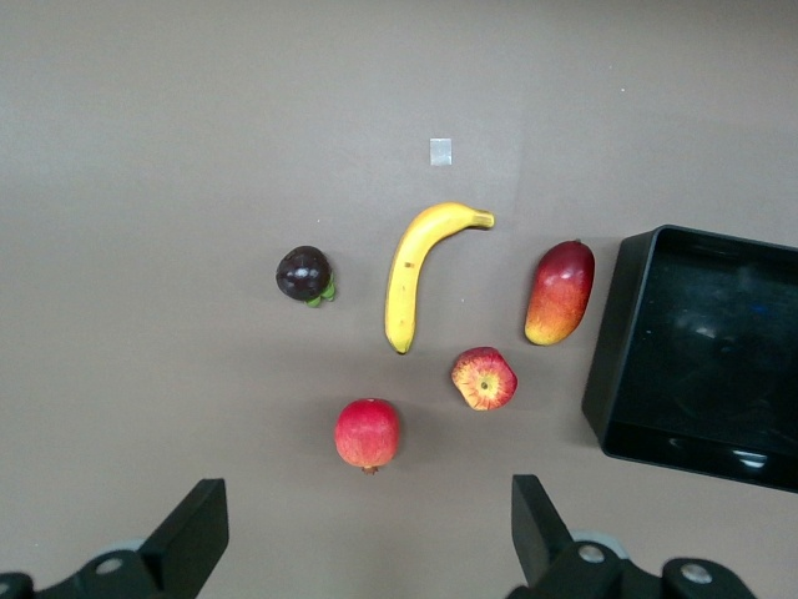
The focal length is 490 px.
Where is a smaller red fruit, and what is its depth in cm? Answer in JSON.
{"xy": [367, 427], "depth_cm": 53.7}
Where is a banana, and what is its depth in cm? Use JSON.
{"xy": [444, 219], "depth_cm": 53.4}
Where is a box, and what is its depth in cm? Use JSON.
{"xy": [691, 389], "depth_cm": 57.9}
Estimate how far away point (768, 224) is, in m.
0.553
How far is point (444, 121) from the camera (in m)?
0.551
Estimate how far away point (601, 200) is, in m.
0.557
